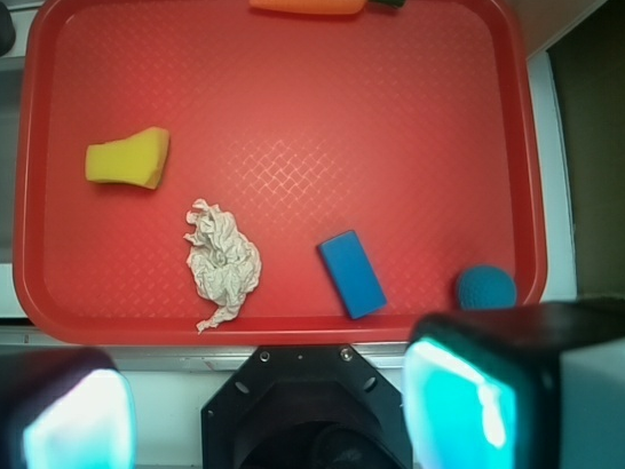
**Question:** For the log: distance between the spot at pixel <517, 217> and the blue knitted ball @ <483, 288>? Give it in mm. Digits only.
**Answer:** 67

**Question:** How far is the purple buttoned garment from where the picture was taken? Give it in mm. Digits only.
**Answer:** purple buttoned garment not visible

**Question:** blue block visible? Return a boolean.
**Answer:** true

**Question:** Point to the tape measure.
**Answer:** tape measure not visible

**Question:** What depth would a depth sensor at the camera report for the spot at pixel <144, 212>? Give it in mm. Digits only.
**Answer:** 279

